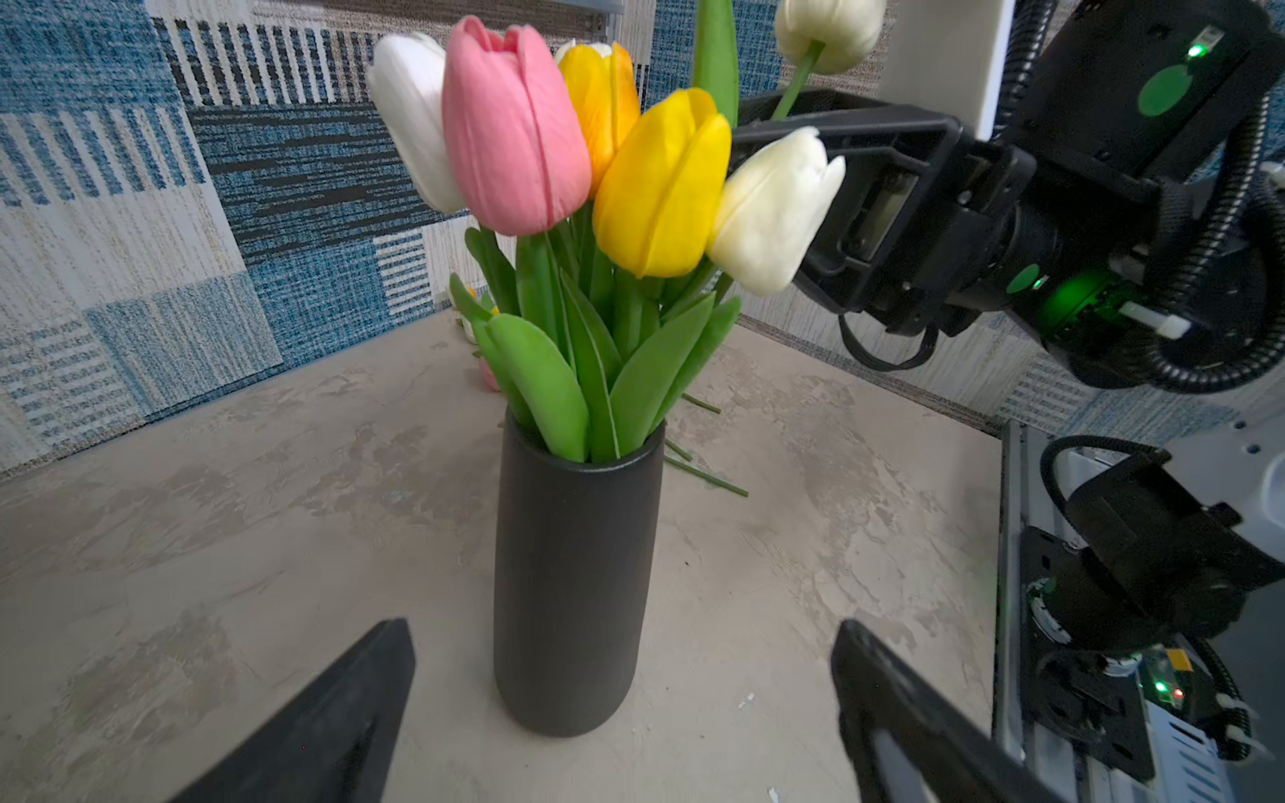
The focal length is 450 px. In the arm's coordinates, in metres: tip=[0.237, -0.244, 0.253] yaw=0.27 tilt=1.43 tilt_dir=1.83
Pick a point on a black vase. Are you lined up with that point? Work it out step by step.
Black vase: at (577, 556)
Going straight down, the gripper lands: below the image
Error right in the image ≈ -0.010 m
Error up in the image ≈ 0.071 m
Image right, in the arm's axes = (cos(yaw), sin(yaw)) = (cos(0.27), sin(0.27)) = (0.964, 0.267)
Image up, in the arm's axes = (-sin(yaw), cos(yaw)) = (-0.267, 0.964)
Move = error right × image right + error up × image up = -0.010 × (0.964, 0.267) + 0.071 × (-0.267, 0.964) = (-0.029, 0.066) m
Target = tip + move = (0.237, -0.244) + (-0.029, 0.066) = (0.208, -0.178) m
Length of the move = √((-0.029)² + 0.066²) = 0.072 m
Lined up (within 0.02 m)? 0.072 ≥ 0.02, so no
